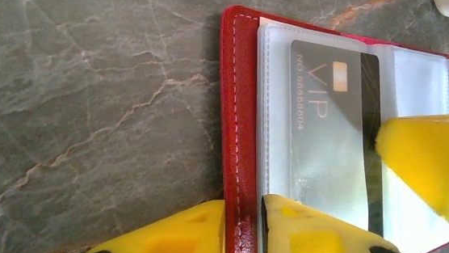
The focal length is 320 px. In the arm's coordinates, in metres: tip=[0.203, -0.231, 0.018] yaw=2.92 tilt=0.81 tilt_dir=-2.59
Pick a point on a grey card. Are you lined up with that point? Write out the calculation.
Grey card: pixel (325, 135)
Going straight down, the gripper lands at: (245, 211)
Gap right in the picture ≈ 0.034 m
Gap up in the picture ≈ 0.022 m
Picture right, in the arm's axes = (cos(yaw), sin(yaw)) = (cos(2.92), sin(2.92)) = (-0.976, 0.220)
Picture up, in the arm's axes = (-sin(yaw), cos(yaw)) = (-0.220, -0.976)
Move = gap right × picture right + gap up × picture up = 0.034 × (-0.976, 0.220) + 0.022 × (-0.220, -0.976) = (-0.038, -0.014) m
New position = tip + move = (0.203, -0.231) + (-0.038, -0.014) = (0.165, -0.245) m
Length of the move = √((-0.038)² + (-0.014)²) = 0.040 m
Lined up (within 0.02 m)? 0.040 ≥ 0.02, so no
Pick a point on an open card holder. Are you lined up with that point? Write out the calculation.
Open card holder: pixel (237, 143)
Going straight down, the gripper lands at: (245, 211)
Gap right in the picture ≈ -0.002 m
Gap up in the picture ≈ 0.021 m
Picture right, in the arm's axes = (cos(yaw), sin(yaw)) = (cos(2.92), sin(2.92)) = (-0.976, 0.220)
Picture up, in the arm's axes = (-sin(yaw), cos(yaw)) = (-0.220, -0.976)
Move = gap right × picture right + gap up × picture up = -0.002 × (-0.976, 0.220) + 0.021 × (-0.220, -0.976) = (-0.003, -0.021) m
New position = tip + move = (0.203, -0.231) + (-0.003, -0.021) = (0.200, -0.252) m
Length of the move = √((-0.003)² + (-0.021)²) = 0.021 m
Lined up (within 0.02 m)? 0.021 ≥ 0.02, so no
